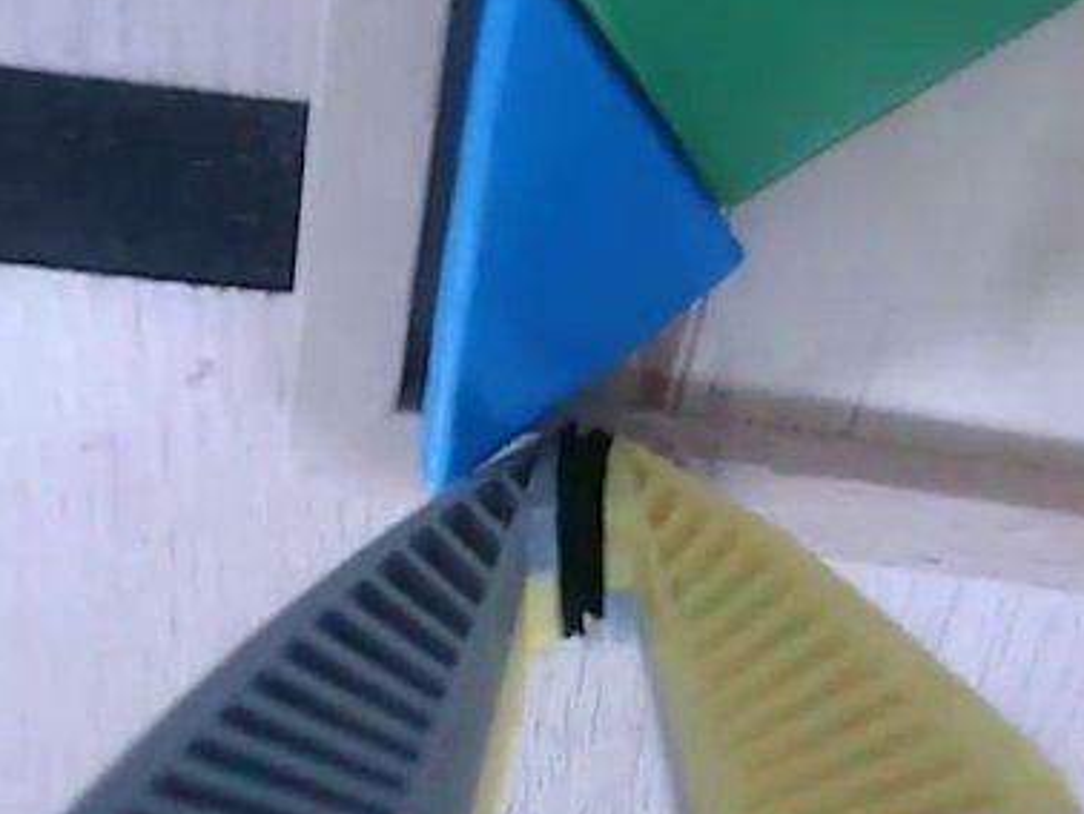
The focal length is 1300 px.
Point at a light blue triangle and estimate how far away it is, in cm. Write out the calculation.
Position in the image: (554, 236)
Edges: (444, 201), (732, 236)
Size in pixels = sqrt((732 - 444)**2 + (236 - 201)**2) = 290 px
True size ~ 2.4 cm
Depth = focal length * true size / size in pixels = 1300 * 2.4 / 290 = 10.8 cm
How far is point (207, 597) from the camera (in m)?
0.13
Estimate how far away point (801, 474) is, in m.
0.12
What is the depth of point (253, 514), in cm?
12.8
